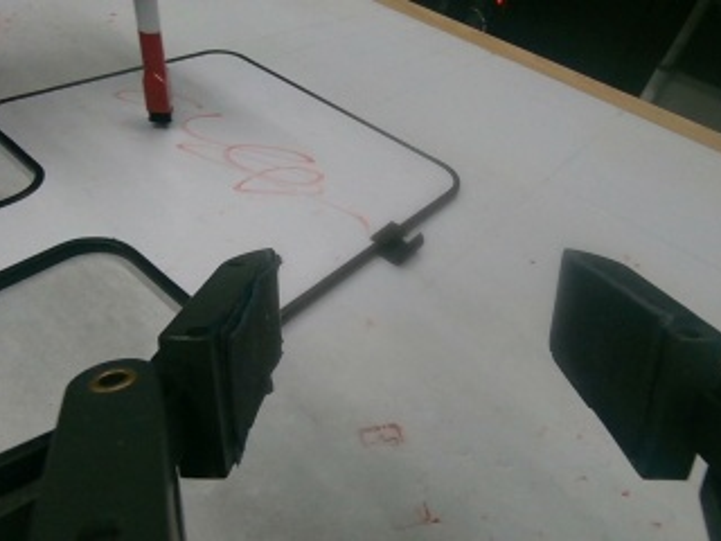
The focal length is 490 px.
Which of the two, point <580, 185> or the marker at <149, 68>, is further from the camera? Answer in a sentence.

Ranking point <580, 185> and the marker at <149, 68> by depth, the farther comes out as point <580, 185>.

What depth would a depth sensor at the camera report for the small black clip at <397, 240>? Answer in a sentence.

The small black clip at <397, 240> is at a depth of 21.9 cm.

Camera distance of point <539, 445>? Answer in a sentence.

In camera coordinates, point <539, 445> has a depth of 16.2 cm.

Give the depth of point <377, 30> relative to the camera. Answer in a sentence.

Looking through the camera, point <377, 30> is about 42.1 cm away.

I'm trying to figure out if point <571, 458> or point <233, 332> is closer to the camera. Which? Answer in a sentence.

Out of point <571, 458> and point <233, 332>, closest to the camera is point <233, 332>.

